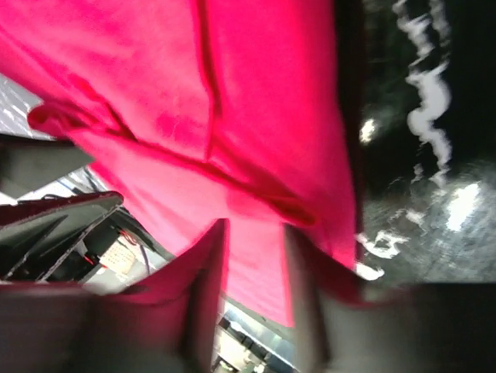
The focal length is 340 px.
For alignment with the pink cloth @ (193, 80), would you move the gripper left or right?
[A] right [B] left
B
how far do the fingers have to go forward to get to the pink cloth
0.013 m
